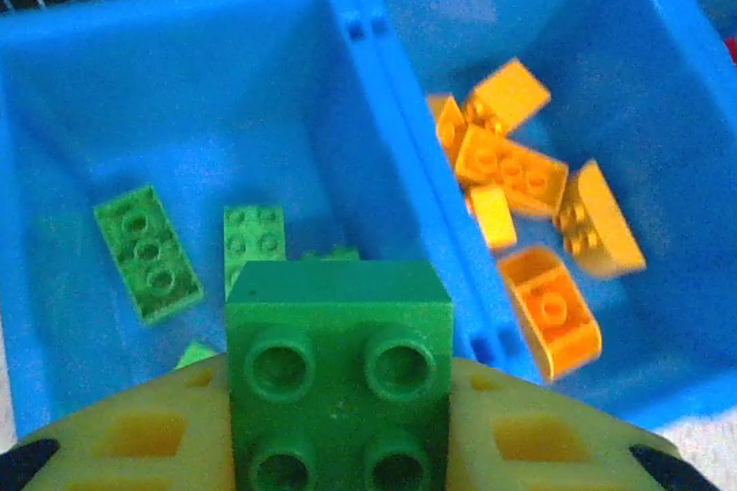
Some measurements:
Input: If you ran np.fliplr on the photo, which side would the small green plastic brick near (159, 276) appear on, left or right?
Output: Right.
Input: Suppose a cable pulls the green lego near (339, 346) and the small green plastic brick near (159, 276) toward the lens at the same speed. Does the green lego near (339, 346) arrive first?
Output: Yes.
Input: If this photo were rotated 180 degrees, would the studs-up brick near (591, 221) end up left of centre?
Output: Yes.
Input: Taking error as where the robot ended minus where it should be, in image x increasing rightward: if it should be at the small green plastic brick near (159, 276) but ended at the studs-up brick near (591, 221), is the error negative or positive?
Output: Positive.
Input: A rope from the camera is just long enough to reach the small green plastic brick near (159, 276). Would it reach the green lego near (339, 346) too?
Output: Yes.
